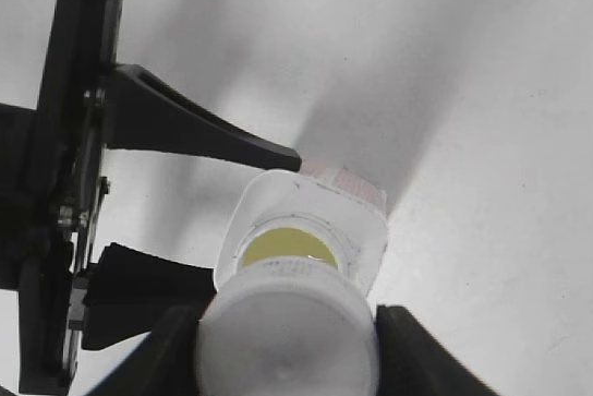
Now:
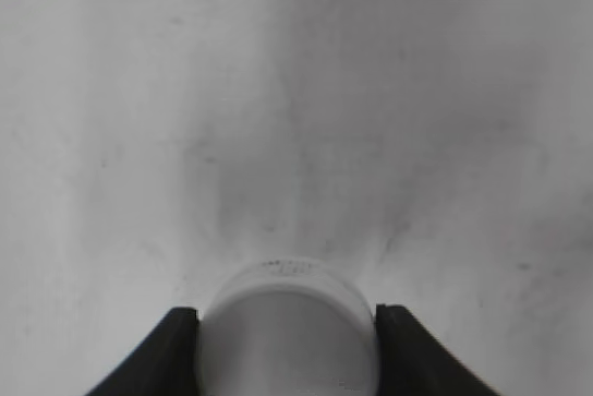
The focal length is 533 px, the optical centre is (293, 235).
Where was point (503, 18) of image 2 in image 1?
out of view
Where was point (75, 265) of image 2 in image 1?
[537, 246]
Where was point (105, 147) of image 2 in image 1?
[590, 197]
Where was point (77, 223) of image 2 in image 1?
[552, 226]
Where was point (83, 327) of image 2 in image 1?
[521, 277]
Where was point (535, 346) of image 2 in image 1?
out of view
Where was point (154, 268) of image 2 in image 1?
[577, 265]
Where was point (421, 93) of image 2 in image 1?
out of view
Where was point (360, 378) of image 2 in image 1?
moved
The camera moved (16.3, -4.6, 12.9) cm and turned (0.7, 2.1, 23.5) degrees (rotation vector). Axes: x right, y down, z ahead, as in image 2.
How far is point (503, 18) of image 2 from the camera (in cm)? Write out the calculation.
Same point in image 1: out of view, so can't triangulate
Estimated depth ≈ 12.5 cm
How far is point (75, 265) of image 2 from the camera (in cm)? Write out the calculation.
Same point in image 1: (537, 246)
Lens distortion: small
With the camera's turn undone = (537, 246) rotated by (-0.7, -2.1, -23.5) degrees = (500, 159)
Disparity in x = 500 - 75 = 425 px
Pixels from centre = 500 - 293 = 207 px
Depth = (focal length · move right - pixels from centre · move ahead) / disparity = (533 · 16.3 - 207 · 12.9) / 425 = (8687.9 - 2670.3) / 425 = 6017.6 / 425 = 14.2 cm
